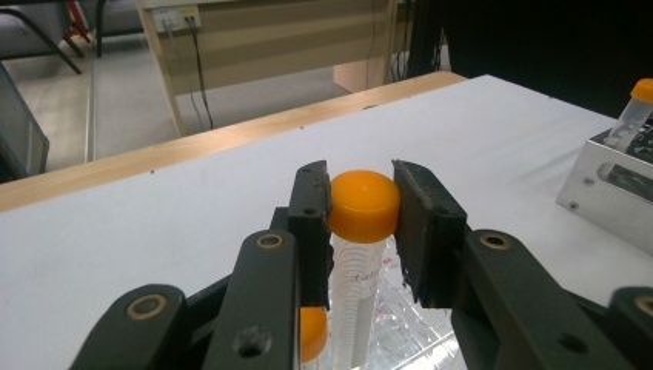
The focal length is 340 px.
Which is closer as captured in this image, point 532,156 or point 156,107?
point 532,156

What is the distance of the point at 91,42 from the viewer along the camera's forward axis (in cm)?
337.5

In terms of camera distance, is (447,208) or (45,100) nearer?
(447,208)

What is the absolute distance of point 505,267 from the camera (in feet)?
0.211

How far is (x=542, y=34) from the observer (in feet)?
3.549

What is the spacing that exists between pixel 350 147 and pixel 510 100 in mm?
303

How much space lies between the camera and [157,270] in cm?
27.7

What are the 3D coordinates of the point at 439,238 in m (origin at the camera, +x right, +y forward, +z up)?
(0.027, 0.079, -0.013)

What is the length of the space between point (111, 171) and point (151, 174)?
82mm

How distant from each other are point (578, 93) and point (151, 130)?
6.705 ft

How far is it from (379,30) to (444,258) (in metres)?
1.858

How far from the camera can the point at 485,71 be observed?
135.0cm

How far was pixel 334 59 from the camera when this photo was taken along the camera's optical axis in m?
1.710

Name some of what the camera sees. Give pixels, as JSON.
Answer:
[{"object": "tube", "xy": [354, 270]}]

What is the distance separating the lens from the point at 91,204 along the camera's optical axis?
1.136ft

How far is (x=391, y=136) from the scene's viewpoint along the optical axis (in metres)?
0.452

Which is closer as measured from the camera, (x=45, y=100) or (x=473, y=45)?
(x=473, y=45)

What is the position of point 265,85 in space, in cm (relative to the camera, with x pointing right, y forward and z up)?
(-43.8, 241.8, 71.9)
